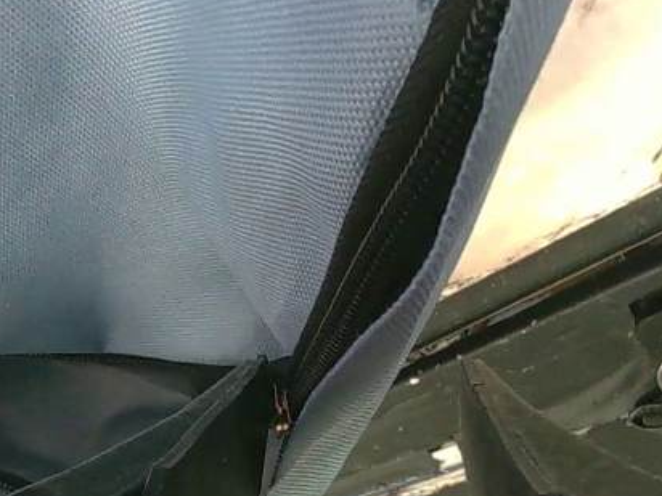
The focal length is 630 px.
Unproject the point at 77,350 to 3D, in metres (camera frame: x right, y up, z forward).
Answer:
(-0.089, -0.037, 0.228)

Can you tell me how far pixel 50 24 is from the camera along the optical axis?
0.18 meters

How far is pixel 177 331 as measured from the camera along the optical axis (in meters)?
0.22

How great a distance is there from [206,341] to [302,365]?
0.09 meters

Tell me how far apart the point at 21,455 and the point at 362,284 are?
15.5 cm

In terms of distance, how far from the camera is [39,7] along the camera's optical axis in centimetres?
17.4

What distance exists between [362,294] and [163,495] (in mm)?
60

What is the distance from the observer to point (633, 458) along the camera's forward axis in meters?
0.26

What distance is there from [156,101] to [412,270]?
0.331 feet

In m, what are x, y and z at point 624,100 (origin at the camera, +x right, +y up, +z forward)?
(0.084, 0.043, 0.176)

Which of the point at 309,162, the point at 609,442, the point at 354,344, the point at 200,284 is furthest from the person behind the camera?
the point at 609,442

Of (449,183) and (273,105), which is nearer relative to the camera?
(449,183)

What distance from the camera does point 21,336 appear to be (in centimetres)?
21.8

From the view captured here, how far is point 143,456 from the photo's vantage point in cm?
9.1

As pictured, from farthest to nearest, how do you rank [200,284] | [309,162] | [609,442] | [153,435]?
[609,442], [200,284], [309,162], [153,435]

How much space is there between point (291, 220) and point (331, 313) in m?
0.04

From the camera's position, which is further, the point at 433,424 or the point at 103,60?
the point at 433,424

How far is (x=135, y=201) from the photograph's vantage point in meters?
0.21

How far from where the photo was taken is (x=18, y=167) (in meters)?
0.19

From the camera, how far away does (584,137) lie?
0.19 metres

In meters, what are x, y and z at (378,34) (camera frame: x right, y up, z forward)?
(0.009, 0.042, 0.126)

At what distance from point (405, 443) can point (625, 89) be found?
0.20 metres

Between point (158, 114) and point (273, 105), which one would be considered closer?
point (273, 105)
